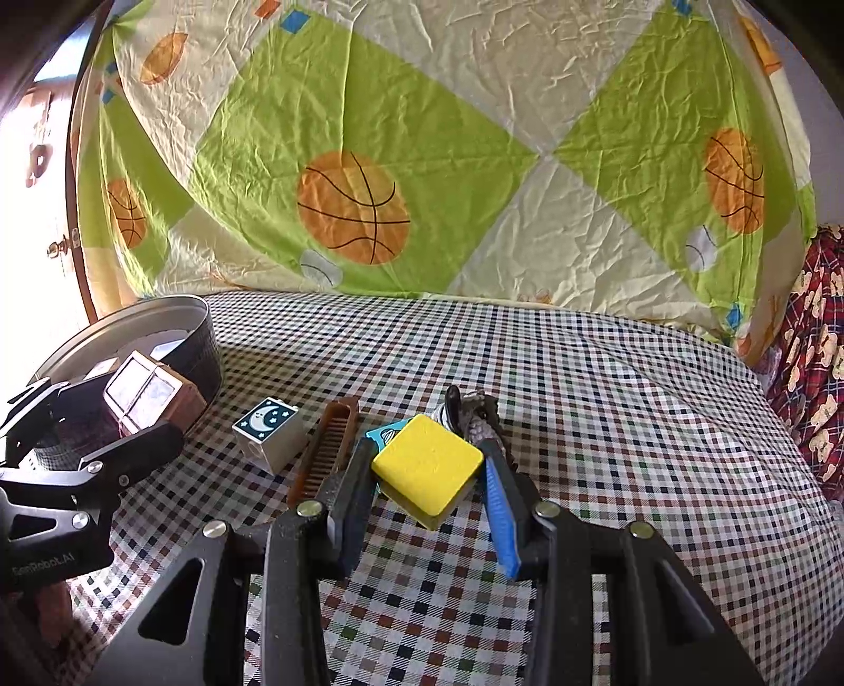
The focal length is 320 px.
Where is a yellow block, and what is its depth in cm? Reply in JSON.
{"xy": [426, 467], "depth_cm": 10.2}
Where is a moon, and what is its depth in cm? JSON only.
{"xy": [256, 420], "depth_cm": 18.7}
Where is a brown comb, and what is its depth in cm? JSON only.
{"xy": [326, 456], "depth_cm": 19.2}
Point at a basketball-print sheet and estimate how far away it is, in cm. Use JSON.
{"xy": [599, 155], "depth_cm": 28.9}
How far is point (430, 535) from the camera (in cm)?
15.9
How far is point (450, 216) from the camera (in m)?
0.368
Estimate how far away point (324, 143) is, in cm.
32.4
